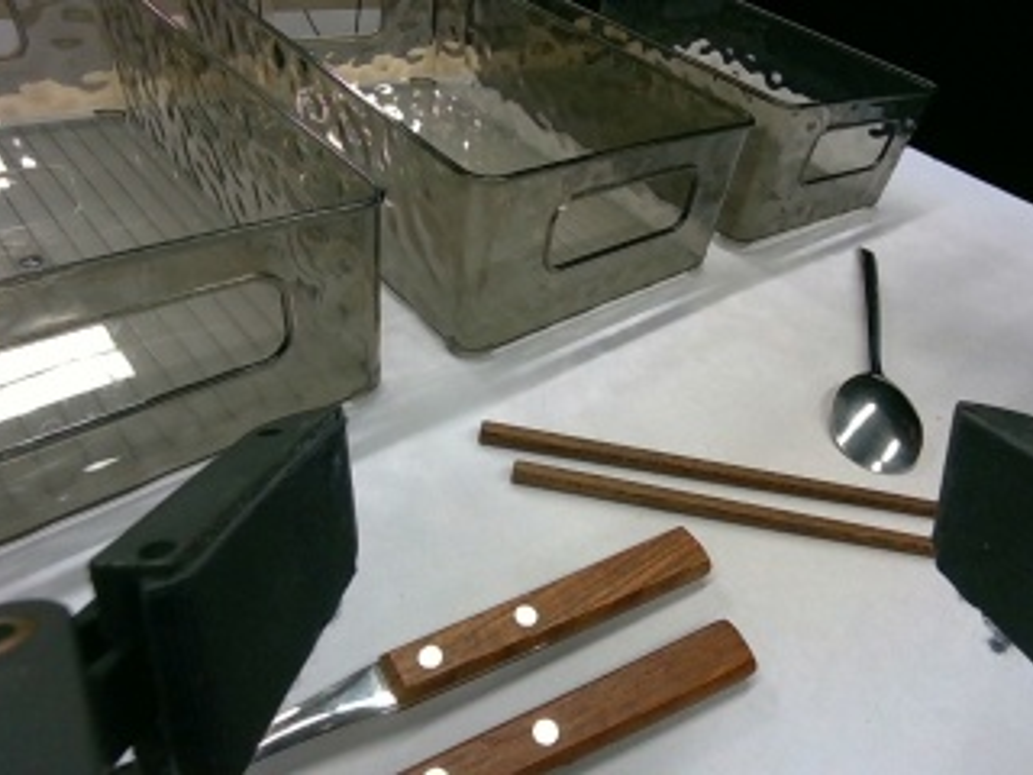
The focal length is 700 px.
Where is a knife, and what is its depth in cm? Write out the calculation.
Pixel: (498, 637)
Endpoints: (466, 621), (486, 668)
Size in pixels = √((486 − 466)² + (668 − 621)²) = 51 px
Actual size ≈ 1.3 cm
Depth = focal length × actual size ÷ size in pixels = 700 × 1.3 ÷ 51 = 17.8 cm
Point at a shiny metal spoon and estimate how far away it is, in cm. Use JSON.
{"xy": [873, 421], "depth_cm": 28.4}
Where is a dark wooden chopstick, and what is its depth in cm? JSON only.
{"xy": [511, 437], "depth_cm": 23.9}
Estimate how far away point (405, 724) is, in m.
0.166
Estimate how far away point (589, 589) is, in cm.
19.4
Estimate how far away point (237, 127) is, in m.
0.263
